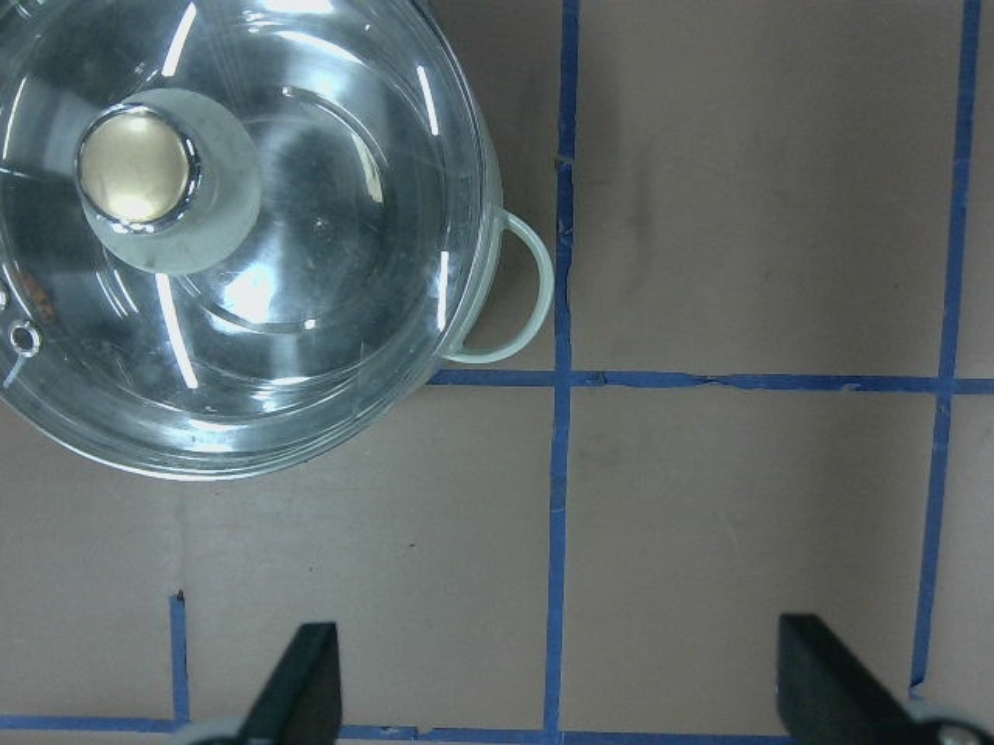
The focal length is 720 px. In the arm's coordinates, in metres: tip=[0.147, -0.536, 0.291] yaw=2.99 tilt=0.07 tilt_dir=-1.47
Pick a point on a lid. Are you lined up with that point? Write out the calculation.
Lid: at (250, 190)
Going straight down, the gripper lands at: (529, 442)
Gap right in the image ~ -0.107 m
Gap up in the image ~ 0.124 m
Image right, in the arm's axes = (cos(yaw), sin(yaw)) = (cos(2.99), sin(2.99)) = (-0.989, 0.151)
Image up, in the arm's axes = (-sin(yaw), cos(yaw)) = (-0.151, -0.989)
Move = gap right * image right + gap up * image up = -0.107 * (-0.989, 0.151) + 0.124 * (-0.151, -0.989) = (0.087, -0.139) m
Goal = tip + move = (0.147, -0.536) + (0.087, -0.139) = (0.234, -0.675) m
Distance to move = sqrt(0.087**2 + (-0.139)**2) = 0.164 m
Lined up (within 0.02 m)? 0.164 >= 0.02, so no
